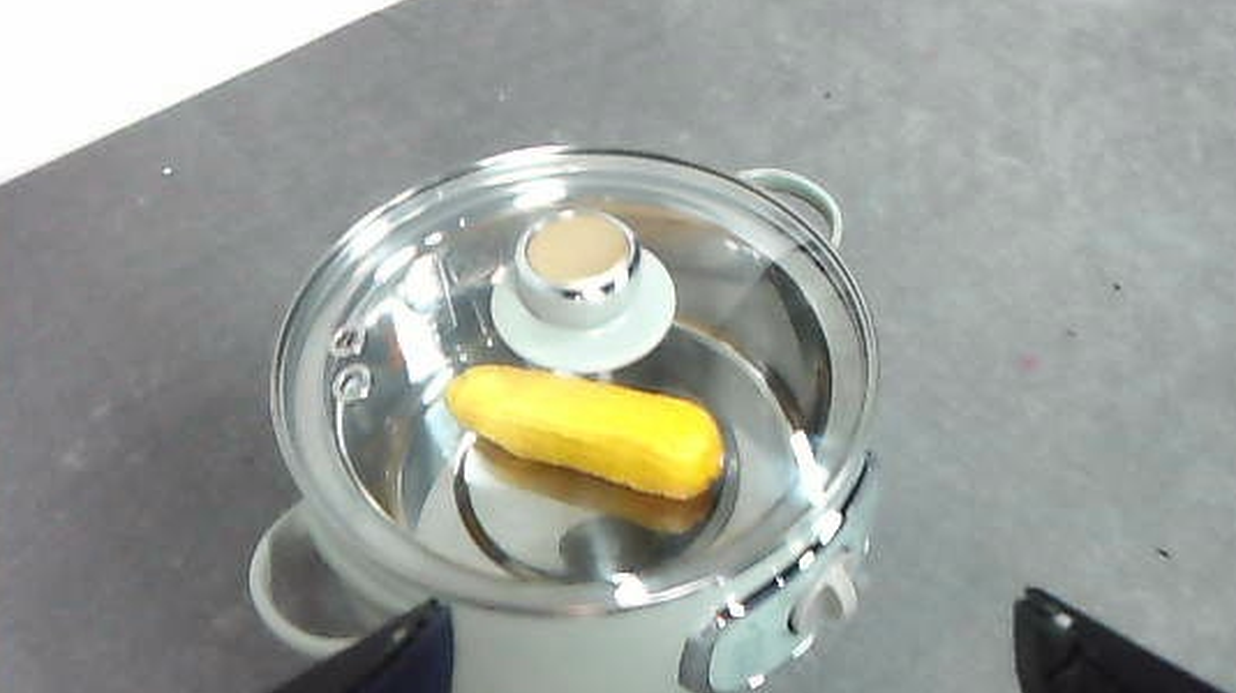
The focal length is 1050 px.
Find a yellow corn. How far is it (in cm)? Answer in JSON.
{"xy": [590, 433], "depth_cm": 47.4}
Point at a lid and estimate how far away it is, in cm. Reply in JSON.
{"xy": [583, 259], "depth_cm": 38.0}
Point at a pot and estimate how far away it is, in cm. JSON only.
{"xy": [581, 650], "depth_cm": 37.9}
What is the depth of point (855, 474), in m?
0.412
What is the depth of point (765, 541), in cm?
38.0
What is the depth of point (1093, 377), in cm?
59.9
